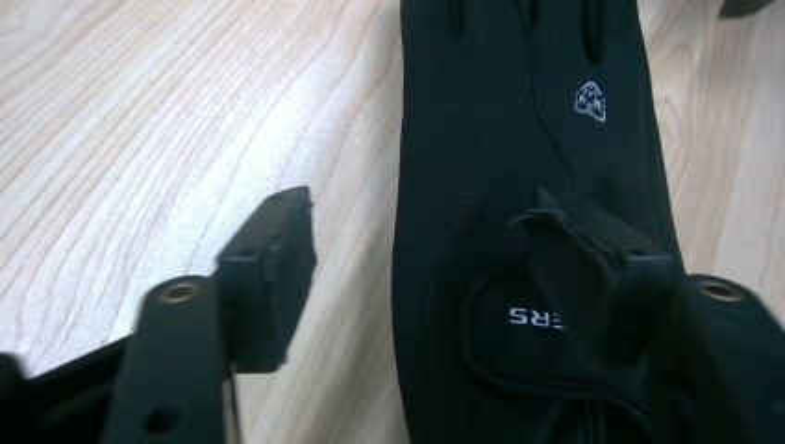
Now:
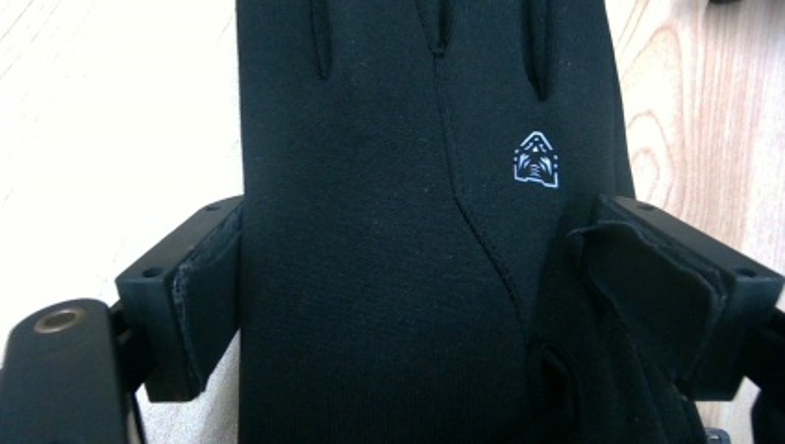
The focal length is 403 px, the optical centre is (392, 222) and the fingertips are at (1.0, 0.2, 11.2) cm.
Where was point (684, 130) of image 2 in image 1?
[691, 115]
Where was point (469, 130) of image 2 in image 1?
[546, 75]
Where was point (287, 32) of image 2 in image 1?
[434, 7]
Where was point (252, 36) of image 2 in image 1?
[412, 7]
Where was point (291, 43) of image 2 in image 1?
[436, 14]
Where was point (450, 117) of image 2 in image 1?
[535, 67]
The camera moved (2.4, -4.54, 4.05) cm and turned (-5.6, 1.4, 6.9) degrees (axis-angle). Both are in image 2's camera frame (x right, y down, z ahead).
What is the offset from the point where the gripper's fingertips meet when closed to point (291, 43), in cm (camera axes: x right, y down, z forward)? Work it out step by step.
Same point in image 1: (436, 14)
Lens distortion: small
With the camera's turn undone = (436, 14) rotated by (5.6, -1.4, -6.9) degrees = (399, -42)
Disparity in x = 399 − 291 = 108 px
Pixels from centre = 399 − 392 = 7 px
Depth = (focal length × move right − pixels from centre × move ahead) / disparity = (403 × 2.4 − 7 × 4.05) / 108 = (967.2 − 28.35) / 108 = 938.85 / 108 = 8.7 cm
Right of the camera = (x − centre x) × depth / focal length = (291 − 392) × 8.7 / 403 = -2.2 cm
Down from the camera = (y − centre y) × depth / focal length = (43 − 222) × 8.7 / 403 = -3.9 cm
Offset = (right, down, depth) − fingertips = (-2.2, -3.9, 8.7) − (1.0, 0.2, 11.2) = (-3.2, -4.1, -2.5) cm
If I closed now, would that point be between the fingertips? no
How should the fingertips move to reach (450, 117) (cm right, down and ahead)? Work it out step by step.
Same point in image 1: (535, 67)
Lens distortion: small
With the camera's turn undone = (535, 67) rotated by (5.6, -1.4, -6.9) degrees = (508, 5)
Disparity in y = 5 − 117 = -112 px
Pixels from centre = 5 − 222 = -217 px
Depth = (focal length × move down − pixels from centre × move ahead) / disparity = (403 × (-4.54) − (-217) × 4.05) / (-112) = (-1829.62 − (-878.85)) / (-112) = -950.77 / (-112) = 8.5 cm
Right of the camera = (x − centre x) × depth / focal length = (450 − 392) × 8.5 / 403 = 1.2 cm
Down from the camera = (y − centre y) × depth / focal length = (117 − 222) × 8.5 / 403 = -2.2 cm
Offset = (right, down, depth) − fingertips = (1.2, -2.2, 8.5) − (1.0, 0.2, 11.2) = (0.2, -2.4, -2.7) cm
If I closed now, would that point be between the fingertips? no
